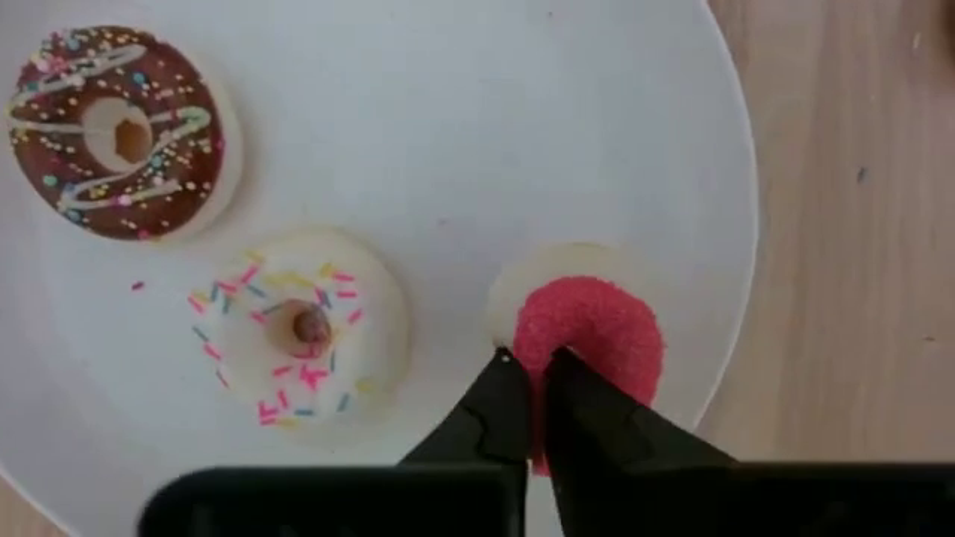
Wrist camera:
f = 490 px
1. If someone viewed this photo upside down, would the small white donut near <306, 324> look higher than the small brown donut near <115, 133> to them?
yes
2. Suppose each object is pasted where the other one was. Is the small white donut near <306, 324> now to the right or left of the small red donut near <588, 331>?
right
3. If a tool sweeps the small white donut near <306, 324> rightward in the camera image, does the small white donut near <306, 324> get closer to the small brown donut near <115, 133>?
no
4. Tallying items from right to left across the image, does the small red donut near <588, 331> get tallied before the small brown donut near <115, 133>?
yes
